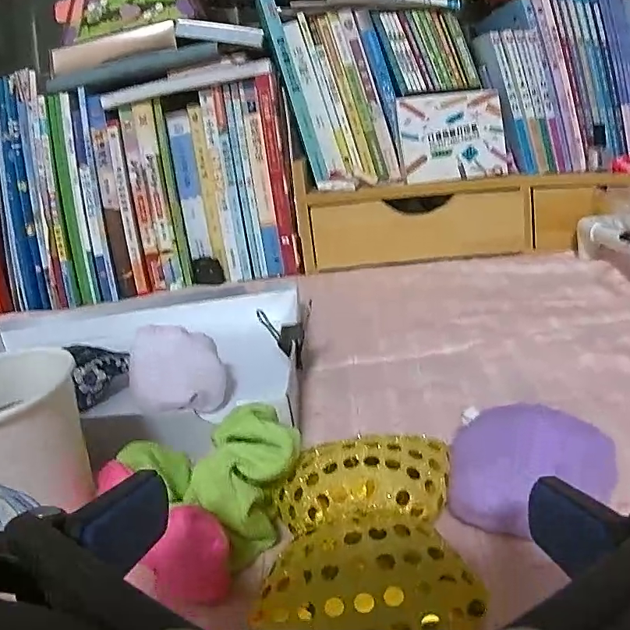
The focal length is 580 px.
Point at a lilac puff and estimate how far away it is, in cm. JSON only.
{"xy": [178, 367], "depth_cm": 32.5}
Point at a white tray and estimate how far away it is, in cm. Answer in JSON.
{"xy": [221, 316], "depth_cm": 49.1}
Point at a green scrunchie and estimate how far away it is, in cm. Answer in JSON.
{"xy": [240, 465], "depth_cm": 20.7}
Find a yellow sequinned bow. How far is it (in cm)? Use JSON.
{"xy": [373, 543], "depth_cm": 17.7}
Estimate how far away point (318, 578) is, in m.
0.171
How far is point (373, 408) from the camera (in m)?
0.335
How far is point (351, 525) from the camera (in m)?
0.187
